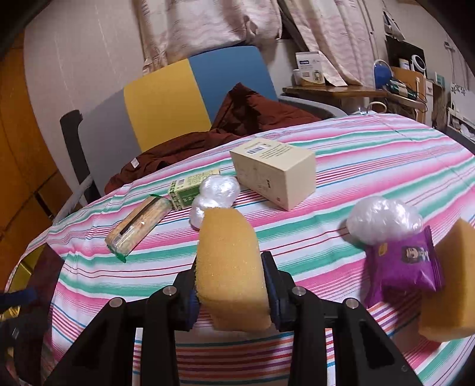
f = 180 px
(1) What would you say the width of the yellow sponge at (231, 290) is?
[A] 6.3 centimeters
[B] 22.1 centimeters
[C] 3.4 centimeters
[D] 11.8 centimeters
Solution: C
